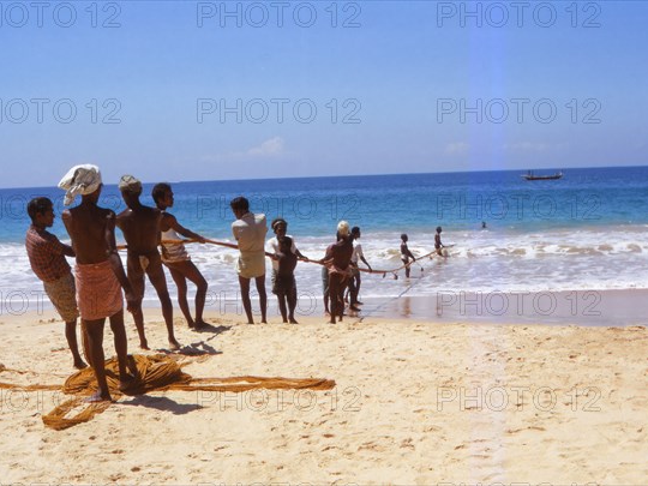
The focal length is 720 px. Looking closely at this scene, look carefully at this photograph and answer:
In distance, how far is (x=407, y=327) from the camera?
8.36 meters

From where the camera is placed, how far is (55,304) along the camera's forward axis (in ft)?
20.3

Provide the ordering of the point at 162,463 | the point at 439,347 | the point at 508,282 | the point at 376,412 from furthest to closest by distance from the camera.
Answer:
the point at 508,282 → the point at 439,347 → the point at 376,412 → the point at 162,463

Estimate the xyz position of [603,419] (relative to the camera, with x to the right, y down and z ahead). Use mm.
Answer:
(2023, 1279, 5231)

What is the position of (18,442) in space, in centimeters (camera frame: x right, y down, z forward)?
(-209, 136, 488)

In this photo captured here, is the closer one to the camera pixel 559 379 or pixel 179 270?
pixel 559 379

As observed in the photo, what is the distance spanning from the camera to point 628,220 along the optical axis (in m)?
33.9

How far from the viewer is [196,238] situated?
7.44 meters

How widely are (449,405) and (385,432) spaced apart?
73 cm

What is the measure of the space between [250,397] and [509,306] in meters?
7.29

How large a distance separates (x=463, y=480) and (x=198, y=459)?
5.50 feet

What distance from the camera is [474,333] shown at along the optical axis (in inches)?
298

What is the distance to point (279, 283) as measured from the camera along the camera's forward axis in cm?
928

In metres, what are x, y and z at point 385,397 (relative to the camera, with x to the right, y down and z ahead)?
(0.49, 1.22, 5.67)

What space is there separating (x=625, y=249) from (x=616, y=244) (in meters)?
0.89

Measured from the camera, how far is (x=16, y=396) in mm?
5780

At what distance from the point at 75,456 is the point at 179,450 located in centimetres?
67

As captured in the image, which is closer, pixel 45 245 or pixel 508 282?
pixel 45 245

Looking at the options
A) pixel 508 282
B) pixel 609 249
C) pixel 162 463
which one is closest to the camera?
pixel 162 463

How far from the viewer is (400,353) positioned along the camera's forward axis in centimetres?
680

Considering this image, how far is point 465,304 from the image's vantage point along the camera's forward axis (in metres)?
12.3

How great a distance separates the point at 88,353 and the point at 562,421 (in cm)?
375

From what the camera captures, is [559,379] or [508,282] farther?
[508,282]
